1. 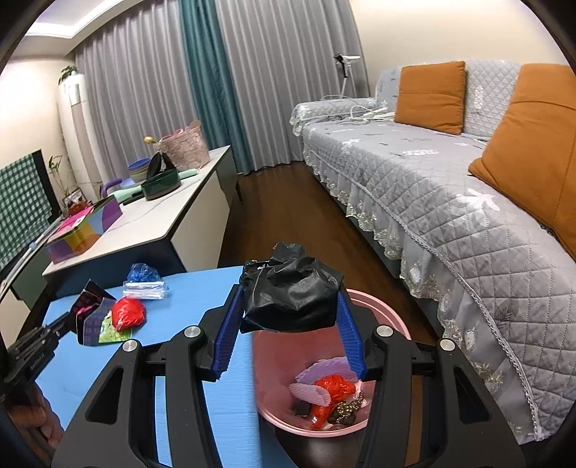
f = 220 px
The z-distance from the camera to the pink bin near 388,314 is twelve inches.
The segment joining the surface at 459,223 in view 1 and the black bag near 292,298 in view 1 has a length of fourteen inches.
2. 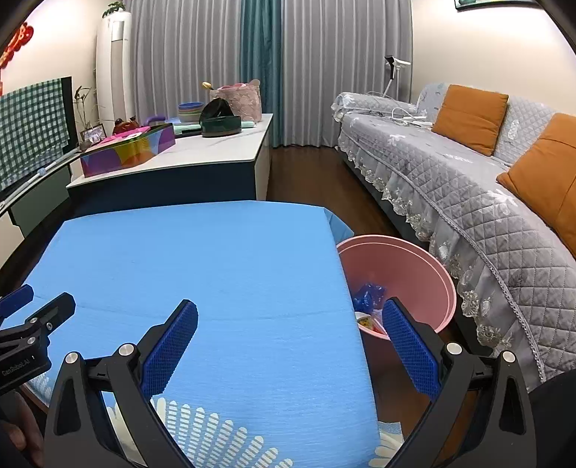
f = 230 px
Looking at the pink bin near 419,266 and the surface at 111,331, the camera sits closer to the surface at 111,331.
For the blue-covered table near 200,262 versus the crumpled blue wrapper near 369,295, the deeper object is the crumpled blue wrapper.
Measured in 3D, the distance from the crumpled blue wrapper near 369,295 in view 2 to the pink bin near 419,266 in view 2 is five inches.
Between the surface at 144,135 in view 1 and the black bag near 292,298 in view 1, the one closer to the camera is the black bag near 292,298 in view 1.
